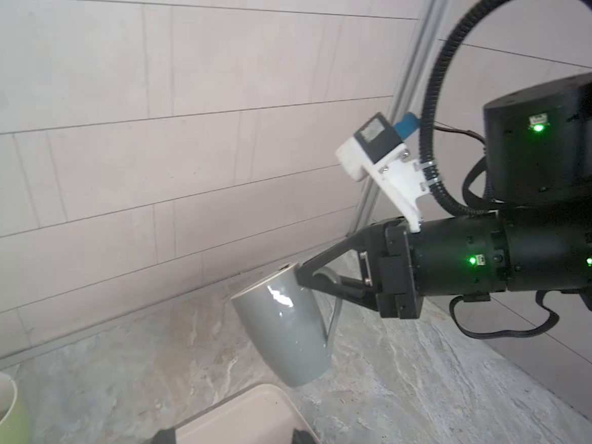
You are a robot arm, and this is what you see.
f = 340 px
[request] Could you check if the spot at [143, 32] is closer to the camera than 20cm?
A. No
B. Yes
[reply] A. No
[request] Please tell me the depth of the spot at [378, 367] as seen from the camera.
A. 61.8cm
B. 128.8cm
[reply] A. 61.8cm
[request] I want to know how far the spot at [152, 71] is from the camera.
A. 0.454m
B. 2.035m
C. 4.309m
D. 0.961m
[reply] A. 0.454m
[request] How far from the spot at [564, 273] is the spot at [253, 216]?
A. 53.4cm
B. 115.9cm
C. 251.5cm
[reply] A. 53.4cm
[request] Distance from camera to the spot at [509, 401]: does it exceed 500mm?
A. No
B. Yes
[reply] B. Yes
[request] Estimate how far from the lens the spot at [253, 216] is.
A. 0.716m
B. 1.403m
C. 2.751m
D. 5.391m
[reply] A. 0.716m
